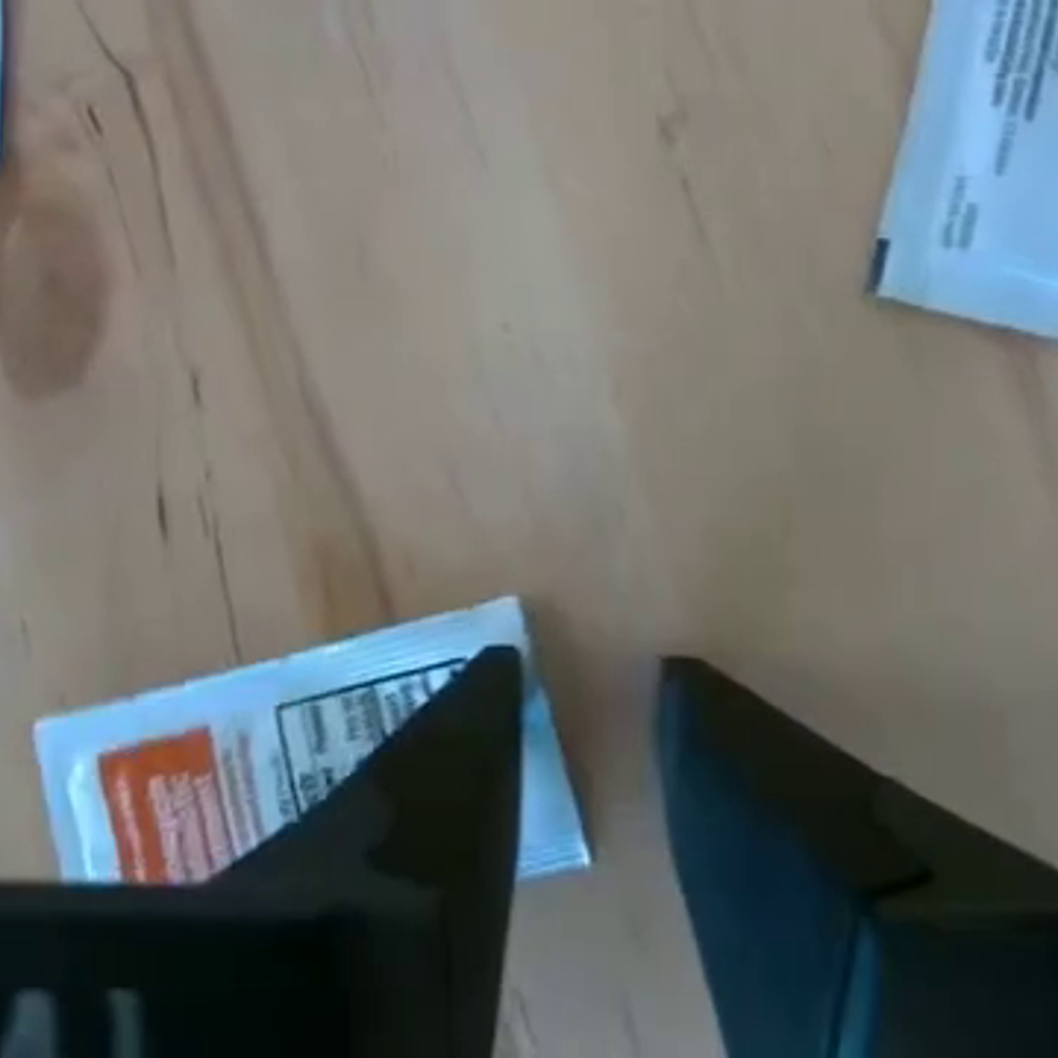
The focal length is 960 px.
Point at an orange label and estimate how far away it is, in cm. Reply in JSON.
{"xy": [166, 794], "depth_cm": 11.8}
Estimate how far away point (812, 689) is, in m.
0.109
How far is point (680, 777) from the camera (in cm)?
9.4
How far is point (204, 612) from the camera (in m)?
0.122
